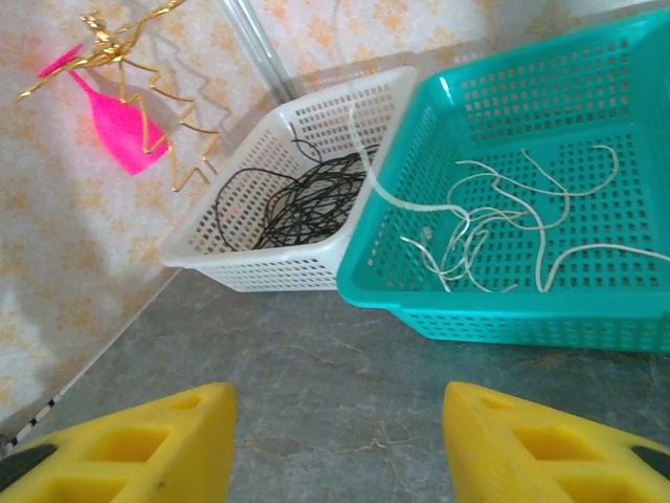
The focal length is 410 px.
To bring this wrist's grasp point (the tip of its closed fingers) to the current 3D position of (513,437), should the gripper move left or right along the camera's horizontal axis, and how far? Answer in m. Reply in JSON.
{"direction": "right", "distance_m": 0.028}

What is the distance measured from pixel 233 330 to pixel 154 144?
300mm

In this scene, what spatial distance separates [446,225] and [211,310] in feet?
1.043

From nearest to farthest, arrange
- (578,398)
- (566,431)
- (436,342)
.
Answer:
(566,431)
(578,398)
(436,342)

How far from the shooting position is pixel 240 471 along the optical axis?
14.05 inches

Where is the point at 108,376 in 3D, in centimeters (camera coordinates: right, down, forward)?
(-30.5, 17.0, 53.6)

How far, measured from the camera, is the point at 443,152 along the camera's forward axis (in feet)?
1.607

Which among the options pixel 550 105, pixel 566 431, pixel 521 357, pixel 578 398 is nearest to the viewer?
pixel 566 431

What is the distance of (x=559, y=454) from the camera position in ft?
0.234

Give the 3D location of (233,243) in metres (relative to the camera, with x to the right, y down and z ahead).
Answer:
(-0.142, -0.006, 0.553)

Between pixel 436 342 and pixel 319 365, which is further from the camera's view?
pixel 319 365

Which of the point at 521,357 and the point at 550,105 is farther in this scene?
the point at 550,105

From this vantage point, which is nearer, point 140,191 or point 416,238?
point 416,238

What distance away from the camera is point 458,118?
51.1 centimetres

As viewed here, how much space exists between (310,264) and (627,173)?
32.2cm

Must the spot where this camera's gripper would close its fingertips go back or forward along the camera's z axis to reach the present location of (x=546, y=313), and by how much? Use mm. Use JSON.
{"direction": "forward", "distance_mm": 132}

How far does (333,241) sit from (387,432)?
16.1cm

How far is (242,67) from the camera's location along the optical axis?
767 mm

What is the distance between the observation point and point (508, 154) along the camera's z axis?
49.4cm

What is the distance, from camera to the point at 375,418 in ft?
1.108

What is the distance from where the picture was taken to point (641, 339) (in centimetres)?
25.8

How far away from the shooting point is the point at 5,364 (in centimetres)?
57.9

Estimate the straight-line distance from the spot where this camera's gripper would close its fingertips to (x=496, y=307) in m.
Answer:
0.173

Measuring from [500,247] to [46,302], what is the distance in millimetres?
633

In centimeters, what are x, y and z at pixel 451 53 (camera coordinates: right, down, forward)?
(15.9, -27.4, 57.4)

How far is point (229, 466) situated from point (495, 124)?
1.655 feet

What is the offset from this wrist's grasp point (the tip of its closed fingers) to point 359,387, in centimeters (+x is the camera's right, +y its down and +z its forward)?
(1.8, 8.9, 27.1)
